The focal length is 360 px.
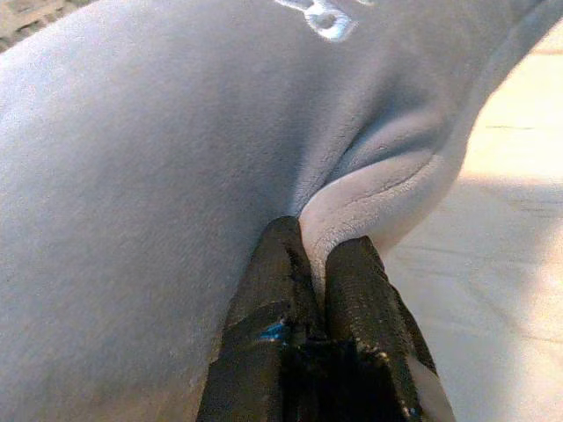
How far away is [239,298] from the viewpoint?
69 millimetres

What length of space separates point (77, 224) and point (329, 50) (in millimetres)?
80

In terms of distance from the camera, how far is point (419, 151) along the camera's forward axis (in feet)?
0.338

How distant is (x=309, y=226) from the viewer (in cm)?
8.7

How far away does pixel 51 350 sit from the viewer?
0.067 metres

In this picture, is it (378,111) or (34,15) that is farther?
(34,15)

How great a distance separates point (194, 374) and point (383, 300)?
4.4cm

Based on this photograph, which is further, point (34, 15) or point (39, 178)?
point (34, 15)

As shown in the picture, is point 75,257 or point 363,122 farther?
point 363,122

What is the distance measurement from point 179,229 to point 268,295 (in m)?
0.029

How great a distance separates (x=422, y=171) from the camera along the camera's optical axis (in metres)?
0.101

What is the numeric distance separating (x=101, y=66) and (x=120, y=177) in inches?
1.39

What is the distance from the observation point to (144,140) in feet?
0.280

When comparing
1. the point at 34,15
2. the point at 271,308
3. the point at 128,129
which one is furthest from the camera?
the point at 34,15

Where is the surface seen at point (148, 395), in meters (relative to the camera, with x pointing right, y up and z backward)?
(-0.027, -0.038, -0.072)

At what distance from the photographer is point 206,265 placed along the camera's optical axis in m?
0.082

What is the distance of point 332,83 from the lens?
101 millimetres

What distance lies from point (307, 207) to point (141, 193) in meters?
0.041

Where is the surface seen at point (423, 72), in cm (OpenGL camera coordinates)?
(4.5, 4.2, -11.1)

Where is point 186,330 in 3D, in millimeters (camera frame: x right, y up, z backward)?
(-21, -27, -77)

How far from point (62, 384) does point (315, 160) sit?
0.245 ft

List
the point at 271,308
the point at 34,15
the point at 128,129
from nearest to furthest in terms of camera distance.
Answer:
the point at 271,308, the point at 128,129, the point at 34,15

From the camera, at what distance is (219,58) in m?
0.096
